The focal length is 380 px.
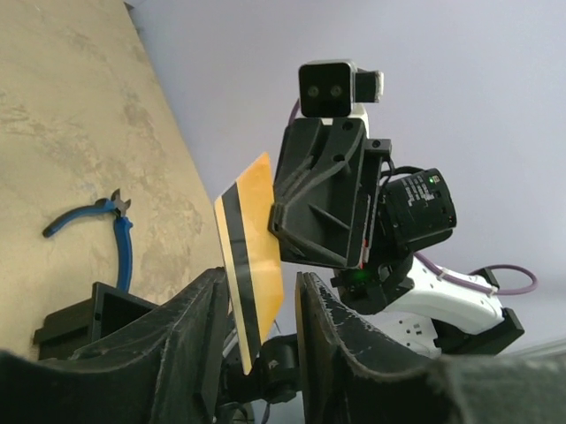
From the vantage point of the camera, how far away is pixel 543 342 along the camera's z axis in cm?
76.4

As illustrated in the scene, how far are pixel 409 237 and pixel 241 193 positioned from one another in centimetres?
21.2

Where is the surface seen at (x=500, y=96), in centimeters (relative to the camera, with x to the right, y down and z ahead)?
(41.1, -21.8, 71.7)

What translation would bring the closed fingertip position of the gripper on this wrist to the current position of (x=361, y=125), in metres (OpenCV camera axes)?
(0.061, -0.083, 0.109)

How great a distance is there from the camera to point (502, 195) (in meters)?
0.741

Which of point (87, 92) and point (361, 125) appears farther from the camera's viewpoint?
point (87, 92)

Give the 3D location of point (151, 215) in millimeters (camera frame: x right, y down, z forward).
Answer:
(-214, 5, 618)

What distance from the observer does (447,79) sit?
73.4cm

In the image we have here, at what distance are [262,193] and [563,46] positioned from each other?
30.78 inches

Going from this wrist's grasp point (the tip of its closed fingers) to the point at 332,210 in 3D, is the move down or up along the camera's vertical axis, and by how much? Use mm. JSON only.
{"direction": "up", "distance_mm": 26}

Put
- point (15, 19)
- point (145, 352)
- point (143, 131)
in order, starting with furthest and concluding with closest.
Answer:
point (143, 131)
point (15, 19)
point (145, 352)

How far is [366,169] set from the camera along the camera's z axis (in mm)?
271

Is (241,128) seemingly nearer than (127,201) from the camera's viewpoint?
No

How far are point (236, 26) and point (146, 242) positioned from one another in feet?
1.707

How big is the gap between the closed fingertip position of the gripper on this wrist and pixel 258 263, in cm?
2.2

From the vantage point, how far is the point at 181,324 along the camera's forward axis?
0.290ft

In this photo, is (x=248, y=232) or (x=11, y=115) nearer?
(x=248, y=232)

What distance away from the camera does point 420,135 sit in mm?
760

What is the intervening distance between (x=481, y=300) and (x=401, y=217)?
22.6 cm

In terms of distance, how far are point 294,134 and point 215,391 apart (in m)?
0.180

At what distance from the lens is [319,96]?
298 mm

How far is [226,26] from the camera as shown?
82.5cm

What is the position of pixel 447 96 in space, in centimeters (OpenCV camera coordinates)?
(31.9, -22.4, 73.8)

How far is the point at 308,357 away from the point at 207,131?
2.636 ft

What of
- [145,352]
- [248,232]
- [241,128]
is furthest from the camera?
[241,128]

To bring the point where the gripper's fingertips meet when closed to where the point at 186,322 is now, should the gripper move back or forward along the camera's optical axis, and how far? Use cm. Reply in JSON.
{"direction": "back", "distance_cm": 5.8}

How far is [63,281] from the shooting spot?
0.415 m
